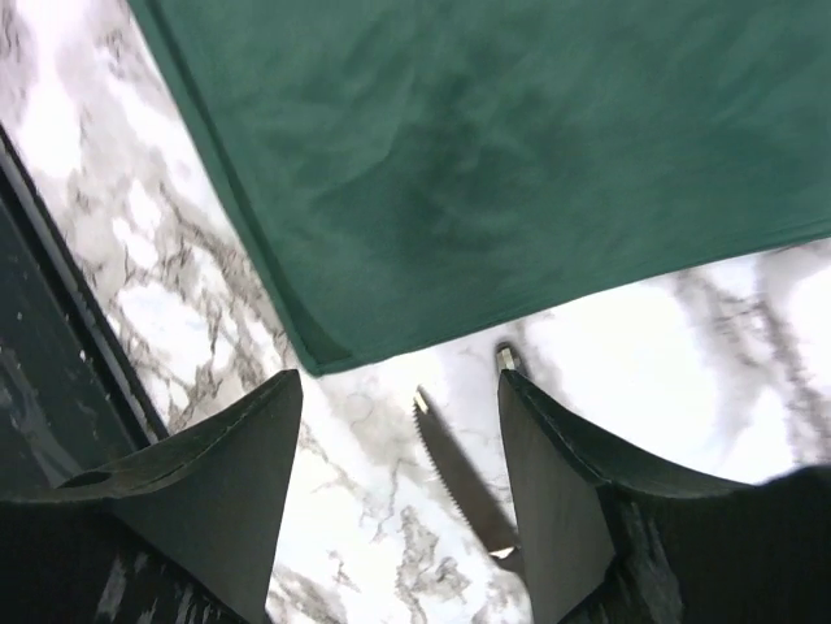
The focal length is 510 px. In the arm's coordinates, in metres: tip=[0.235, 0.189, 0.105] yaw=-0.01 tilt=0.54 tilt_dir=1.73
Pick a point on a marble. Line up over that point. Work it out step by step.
Marble: at (703, 363)
Spot straight below the gripper: (424, 292)
Error right in the picture ≈ 0.128 m
Error up in the picture ≈ -0.032 m
Picture right, in the arm's axes = (cos(yaw), sin(yaw)) = (cos(-0.01), sin(-0.01)) = (1.000, -0.010)
Picture up, in the arm's axes = (-sin(yaw), cos(yaw)) = (0.010, 1.000)
Move = error right × picture right + error up × picture up = 0.128 × (1.000, -0.010) + (-0.032) × (0.010, 1.000) = (0.128, -0.033) m
Goal = tip + move = (0.235, 0.189) + (0.128, -0.033) = (0.363, 0.156) m
Length of the move = √(0.128² + (-0.033)²) = 0.132 m
Lined up to begin with (within 0.02 m)? 0.132 ≥ 0.02, so no
